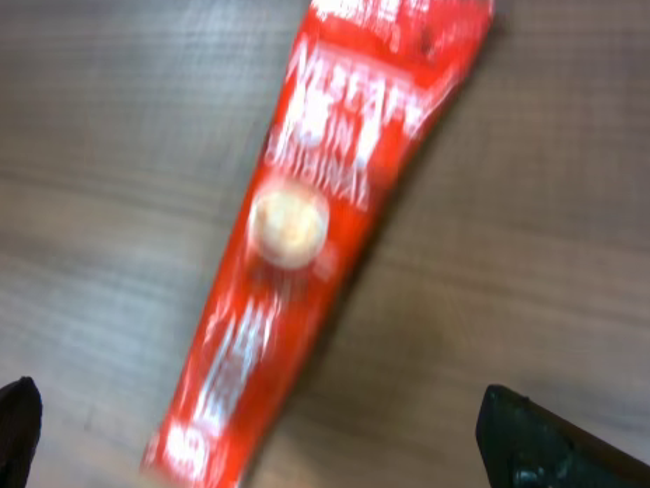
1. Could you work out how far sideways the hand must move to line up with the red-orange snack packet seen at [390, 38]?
27 mm to the right
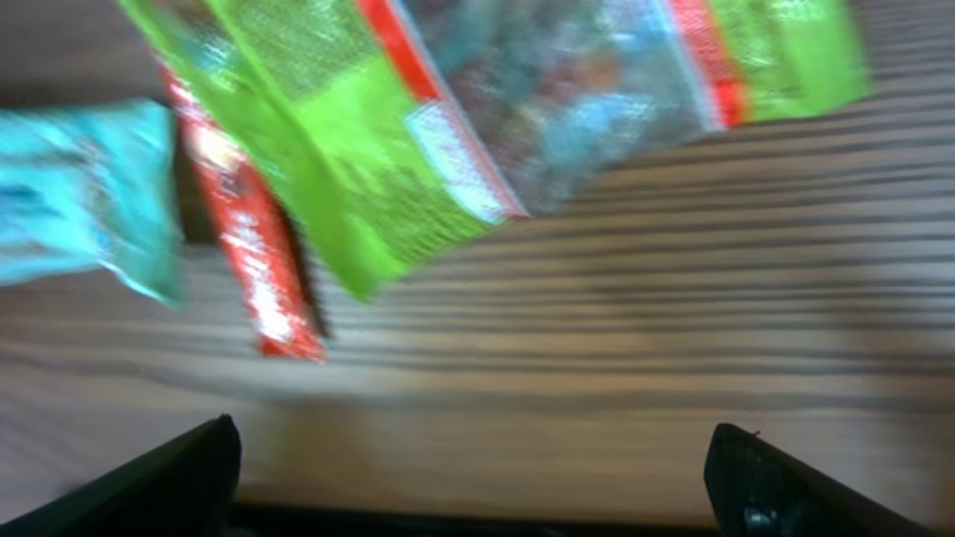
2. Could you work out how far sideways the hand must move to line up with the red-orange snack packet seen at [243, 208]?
94 mm to the left
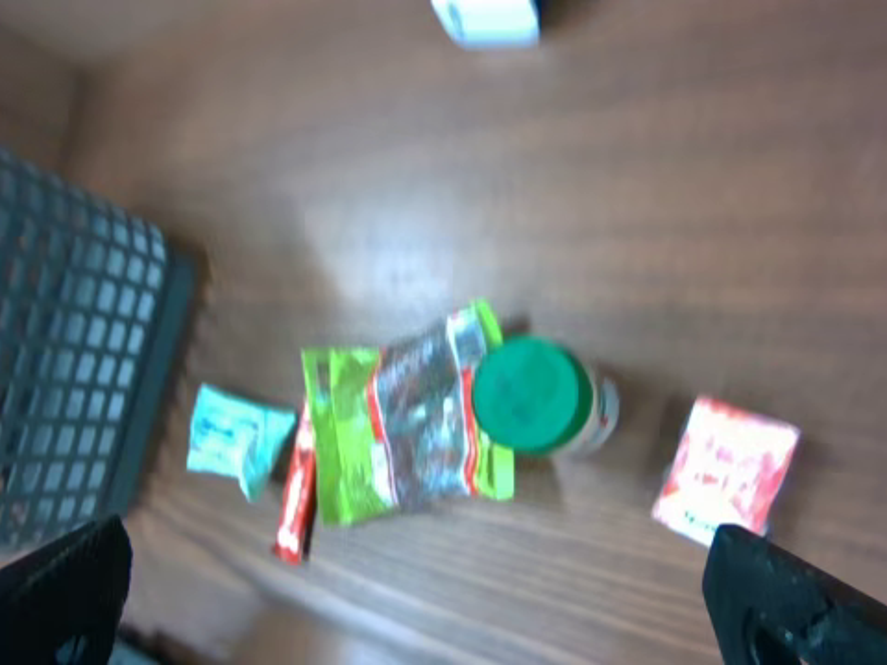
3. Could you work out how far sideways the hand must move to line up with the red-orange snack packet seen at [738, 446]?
171 mm to the right
